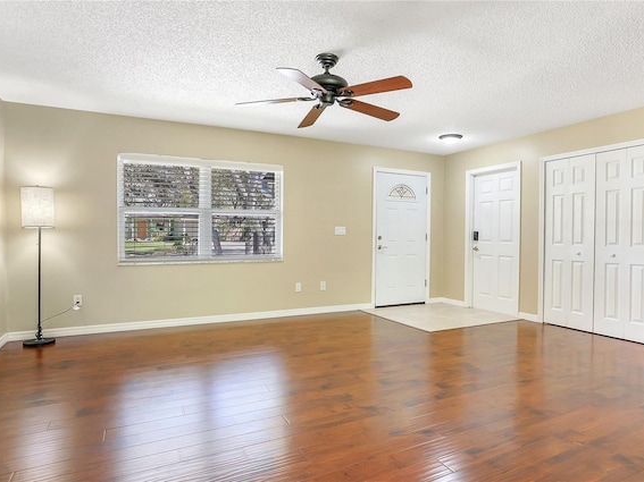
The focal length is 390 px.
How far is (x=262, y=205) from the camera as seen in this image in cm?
507

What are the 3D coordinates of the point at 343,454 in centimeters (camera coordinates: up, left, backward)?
(-105, -11, -190)

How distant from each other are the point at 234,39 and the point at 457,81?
1847 mm

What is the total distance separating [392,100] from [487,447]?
9.93 ft

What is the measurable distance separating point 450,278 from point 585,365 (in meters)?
3.04

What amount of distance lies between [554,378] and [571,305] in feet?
6.41

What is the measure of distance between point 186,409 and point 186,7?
239 centimetres

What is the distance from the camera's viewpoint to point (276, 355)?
3.46m

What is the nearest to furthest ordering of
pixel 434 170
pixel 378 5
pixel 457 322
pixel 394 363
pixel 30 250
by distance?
pixel 378 5 → pixel 394 363 → pixel 30 250 → pixel 457 322 → pixel 434 170

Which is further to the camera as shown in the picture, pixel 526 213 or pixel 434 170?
pixel 434 170

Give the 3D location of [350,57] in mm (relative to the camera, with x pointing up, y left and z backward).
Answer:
(1351, -211, -2835)

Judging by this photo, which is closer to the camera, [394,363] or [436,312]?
[394,363]

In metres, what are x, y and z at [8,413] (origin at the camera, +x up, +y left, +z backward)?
(-1.02, 1.86, -2.35)

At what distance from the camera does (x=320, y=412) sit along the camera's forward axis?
235 cm

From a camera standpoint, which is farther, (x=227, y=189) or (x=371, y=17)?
(x=227, y=189)

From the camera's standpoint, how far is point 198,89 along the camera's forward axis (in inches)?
138

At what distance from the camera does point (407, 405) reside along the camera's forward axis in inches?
96.3

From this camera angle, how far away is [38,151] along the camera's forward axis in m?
4.04

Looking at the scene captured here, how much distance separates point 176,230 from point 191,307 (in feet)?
3.07

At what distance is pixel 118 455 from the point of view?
1902mm

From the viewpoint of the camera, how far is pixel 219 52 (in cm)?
280

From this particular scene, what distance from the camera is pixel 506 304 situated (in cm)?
527

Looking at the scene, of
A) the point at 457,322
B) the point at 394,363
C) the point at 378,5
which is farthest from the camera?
the point at 457,322
